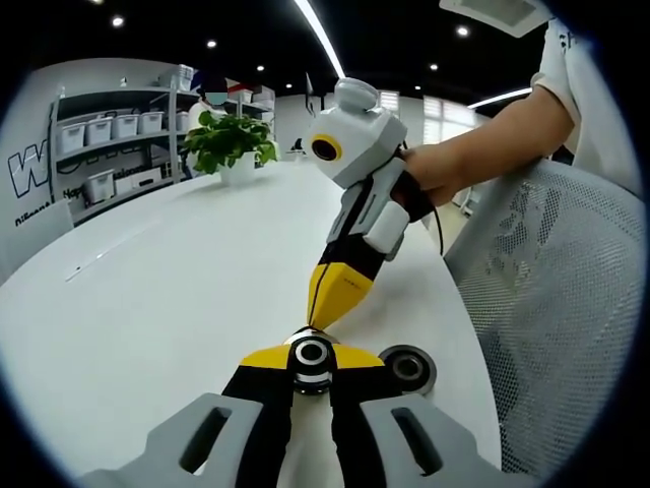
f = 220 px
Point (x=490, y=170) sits 0.16 m from the camera.
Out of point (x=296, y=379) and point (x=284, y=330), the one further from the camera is point (x=284, y=330).
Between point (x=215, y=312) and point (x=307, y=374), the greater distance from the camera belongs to point (x=215, y=312).
